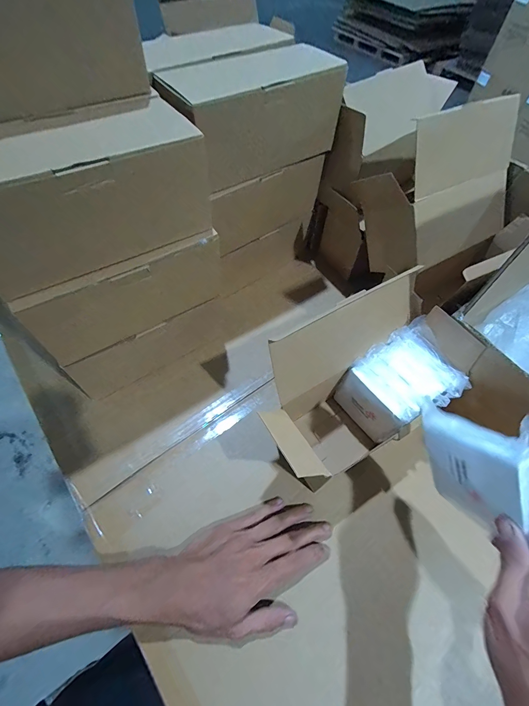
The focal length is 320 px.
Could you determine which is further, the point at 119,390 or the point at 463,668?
the point at 119,390

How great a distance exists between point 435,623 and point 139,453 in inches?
15.07

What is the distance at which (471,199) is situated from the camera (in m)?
0.456

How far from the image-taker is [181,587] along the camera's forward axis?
0.983 feet

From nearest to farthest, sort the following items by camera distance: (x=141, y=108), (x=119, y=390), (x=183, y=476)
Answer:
1. (x=141, y=108)
2. (x=183, y=476)
3. (x=119, y=390)

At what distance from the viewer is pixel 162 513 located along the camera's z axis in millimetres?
373

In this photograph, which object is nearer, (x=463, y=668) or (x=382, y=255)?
(x=463, y=668)

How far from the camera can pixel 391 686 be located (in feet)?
0.996

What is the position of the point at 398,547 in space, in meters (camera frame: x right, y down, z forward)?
(0.157, 0.227, 0.368)

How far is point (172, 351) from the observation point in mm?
467

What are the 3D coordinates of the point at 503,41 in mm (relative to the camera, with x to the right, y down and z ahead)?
(1404, -1832, 1853)

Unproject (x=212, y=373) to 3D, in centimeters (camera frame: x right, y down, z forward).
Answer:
(-7.8, 3.1, 47.2)

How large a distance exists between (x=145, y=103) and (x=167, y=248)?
0.135 metres

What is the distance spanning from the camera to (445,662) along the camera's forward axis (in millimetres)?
316

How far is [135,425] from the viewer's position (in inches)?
16.68

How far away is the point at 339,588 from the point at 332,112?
0.579 m

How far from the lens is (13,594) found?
283 millimetres

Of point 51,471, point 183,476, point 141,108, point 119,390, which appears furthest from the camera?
point 51,471

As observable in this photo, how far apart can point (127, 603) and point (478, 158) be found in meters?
0.674

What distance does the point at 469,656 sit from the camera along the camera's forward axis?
0.311 metres

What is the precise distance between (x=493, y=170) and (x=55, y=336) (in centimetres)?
62.6

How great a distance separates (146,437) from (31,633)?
0.201m
